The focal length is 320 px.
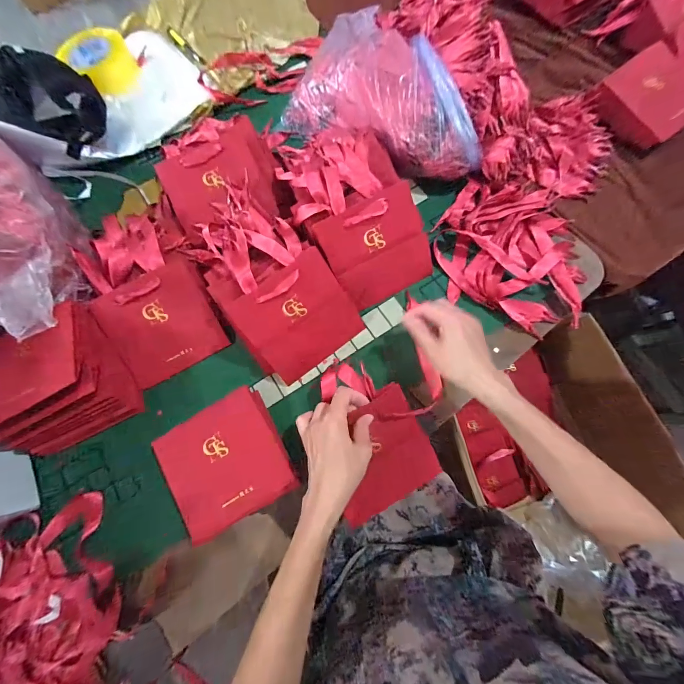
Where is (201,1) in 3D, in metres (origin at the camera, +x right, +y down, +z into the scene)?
(-0.283, -0.688, 0.655)

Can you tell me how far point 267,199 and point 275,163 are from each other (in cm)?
7.6

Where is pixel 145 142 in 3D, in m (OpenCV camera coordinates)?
(-0.345, -0.352, 0.571)

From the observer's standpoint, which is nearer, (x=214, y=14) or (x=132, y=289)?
(x=132, y=289)

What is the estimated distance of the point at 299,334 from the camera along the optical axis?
1.452 feet

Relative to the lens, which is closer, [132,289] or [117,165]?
[132,289]

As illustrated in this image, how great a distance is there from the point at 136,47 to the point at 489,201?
0.723 meters

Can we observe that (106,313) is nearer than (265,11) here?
Yes

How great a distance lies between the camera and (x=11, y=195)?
35.9 cm

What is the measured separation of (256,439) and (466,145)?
1.676ft

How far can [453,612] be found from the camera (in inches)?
13.12

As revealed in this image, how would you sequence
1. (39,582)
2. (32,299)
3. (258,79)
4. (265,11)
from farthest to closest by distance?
(265,11)
(258,79)
(39,582)
(32,299)

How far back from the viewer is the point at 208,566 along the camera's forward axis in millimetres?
406

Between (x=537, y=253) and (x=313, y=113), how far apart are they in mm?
430

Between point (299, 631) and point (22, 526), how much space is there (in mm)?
373

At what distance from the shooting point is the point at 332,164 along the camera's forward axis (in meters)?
0.446

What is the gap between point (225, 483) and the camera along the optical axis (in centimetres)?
40.4

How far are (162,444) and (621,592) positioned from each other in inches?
20.01

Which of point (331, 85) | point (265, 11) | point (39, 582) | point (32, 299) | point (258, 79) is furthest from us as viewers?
point (265, 11)

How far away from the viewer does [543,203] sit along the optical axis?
512 mm

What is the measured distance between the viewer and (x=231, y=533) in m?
0.412

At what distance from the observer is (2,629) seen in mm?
367

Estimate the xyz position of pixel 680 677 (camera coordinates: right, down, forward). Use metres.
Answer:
(0.229, 0.227, 0.220)
